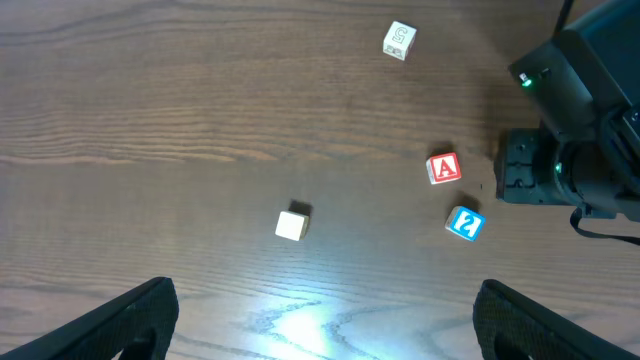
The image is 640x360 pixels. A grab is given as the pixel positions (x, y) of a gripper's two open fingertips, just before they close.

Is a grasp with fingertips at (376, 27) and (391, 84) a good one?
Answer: No

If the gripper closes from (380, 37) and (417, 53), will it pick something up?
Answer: Yes

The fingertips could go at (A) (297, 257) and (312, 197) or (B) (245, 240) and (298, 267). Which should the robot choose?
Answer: A

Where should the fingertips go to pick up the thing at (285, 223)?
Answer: [[276, 218], [314, 230]]

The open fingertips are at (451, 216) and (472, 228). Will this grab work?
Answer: No

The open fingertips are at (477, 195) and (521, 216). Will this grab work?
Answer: No

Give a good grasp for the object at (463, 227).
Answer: [[441, 211], [482, 233]]

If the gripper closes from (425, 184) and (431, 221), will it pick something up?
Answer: No

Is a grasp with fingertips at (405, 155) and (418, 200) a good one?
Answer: No

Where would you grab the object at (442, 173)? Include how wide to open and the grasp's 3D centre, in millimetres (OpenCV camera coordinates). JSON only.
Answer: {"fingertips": [[418, 174], [462, 165]], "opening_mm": 53, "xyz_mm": [143, -13, 395]}

